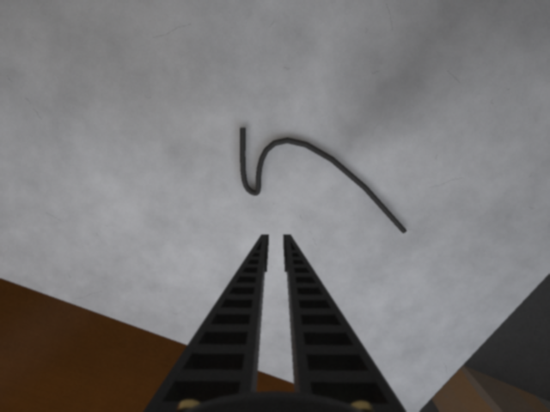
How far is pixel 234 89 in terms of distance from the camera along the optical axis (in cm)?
20.2

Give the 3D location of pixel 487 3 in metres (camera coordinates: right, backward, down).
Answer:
(0.179, -0.186, -0.170)

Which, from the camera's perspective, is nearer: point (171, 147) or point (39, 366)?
point (171, 147)

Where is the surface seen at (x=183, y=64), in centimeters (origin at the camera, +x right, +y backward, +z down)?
(-8.1, -19.6, -12.5)

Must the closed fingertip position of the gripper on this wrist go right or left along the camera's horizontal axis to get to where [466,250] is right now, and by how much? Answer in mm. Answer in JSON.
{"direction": "right", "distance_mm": 215}

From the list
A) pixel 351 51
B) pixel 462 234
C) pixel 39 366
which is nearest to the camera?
pixel 351 51

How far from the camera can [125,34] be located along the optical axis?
0.189 m

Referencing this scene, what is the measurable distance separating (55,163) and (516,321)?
1.940 meters

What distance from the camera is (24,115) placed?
0.206 m

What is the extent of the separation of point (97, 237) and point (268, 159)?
20.3cm

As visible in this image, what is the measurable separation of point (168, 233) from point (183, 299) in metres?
0.085

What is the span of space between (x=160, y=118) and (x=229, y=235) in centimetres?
13.2

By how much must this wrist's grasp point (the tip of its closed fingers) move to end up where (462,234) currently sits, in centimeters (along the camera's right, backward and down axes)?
(20.6, -8.3, 0.8)

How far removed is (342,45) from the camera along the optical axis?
0.193 metres

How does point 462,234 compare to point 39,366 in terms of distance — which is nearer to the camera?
point 462,234

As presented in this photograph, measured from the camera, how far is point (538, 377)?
1325 millimetres

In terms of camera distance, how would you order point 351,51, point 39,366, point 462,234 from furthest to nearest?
point 39,366, point 462,234, point 351,51

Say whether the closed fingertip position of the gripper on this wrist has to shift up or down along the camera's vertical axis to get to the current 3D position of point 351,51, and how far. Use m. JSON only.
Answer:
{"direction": "up", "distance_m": 0.160}

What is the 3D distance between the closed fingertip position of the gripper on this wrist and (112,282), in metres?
0.220

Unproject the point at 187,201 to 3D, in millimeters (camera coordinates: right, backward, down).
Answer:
(-91, -230, -5)

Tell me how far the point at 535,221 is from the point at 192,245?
0.375m

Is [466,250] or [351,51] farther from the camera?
[466,250]

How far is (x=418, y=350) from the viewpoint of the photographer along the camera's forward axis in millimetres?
290

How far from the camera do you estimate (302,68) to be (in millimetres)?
198

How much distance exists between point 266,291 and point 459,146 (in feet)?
0.829

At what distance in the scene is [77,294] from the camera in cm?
26.0

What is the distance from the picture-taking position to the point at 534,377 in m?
1.325
